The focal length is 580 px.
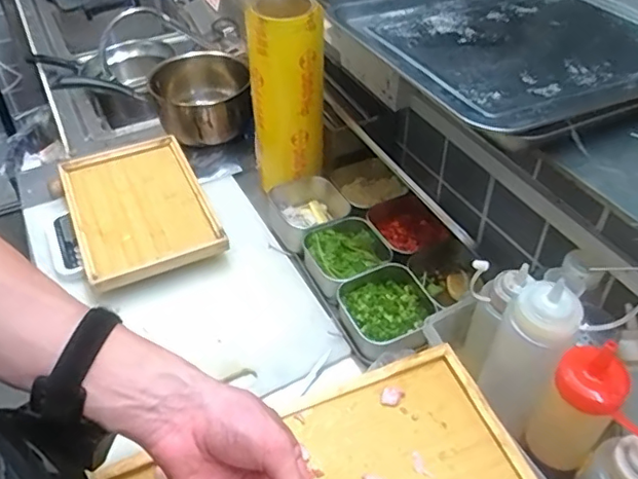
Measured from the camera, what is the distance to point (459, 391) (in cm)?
57.9

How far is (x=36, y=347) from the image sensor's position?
375mm

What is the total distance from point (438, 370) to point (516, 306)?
113 millimetres

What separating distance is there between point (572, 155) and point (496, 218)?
0.687 ft

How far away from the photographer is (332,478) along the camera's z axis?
52.4cm

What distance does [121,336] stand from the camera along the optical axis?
402mm

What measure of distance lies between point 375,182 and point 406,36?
0.914ft

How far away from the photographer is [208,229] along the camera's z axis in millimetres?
820

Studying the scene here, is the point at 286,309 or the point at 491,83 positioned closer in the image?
the point at 491,83

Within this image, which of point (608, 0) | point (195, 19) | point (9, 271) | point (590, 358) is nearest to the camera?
point (9, 271)

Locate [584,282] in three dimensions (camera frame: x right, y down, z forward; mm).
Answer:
(276, 44, 608)

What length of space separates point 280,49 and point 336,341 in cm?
38.9

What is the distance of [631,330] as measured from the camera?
1.963 ft

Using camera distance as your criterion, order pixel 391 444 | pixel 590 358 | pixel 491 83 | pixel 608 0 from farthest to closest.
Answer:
pixel 608 0, pixel 491 83, pixel 391 444, pixel 590 358

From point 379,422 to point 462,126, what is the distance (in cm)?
41.2

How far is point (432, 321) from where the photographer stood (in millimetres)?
660

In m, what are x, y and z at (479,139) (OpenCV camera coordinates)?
(0.209, -0.131, 0.750)

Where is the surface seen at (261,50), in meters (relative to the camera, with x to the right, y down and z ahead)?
(-0.077, -0.252, 0.758)

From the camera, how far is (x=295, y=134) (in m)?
0.844

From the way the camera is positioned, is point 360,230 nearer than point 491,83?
No

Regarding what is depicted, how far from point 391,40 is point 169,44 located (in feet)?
2.345

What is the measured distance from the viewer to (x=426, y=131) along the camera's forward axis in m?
0.857
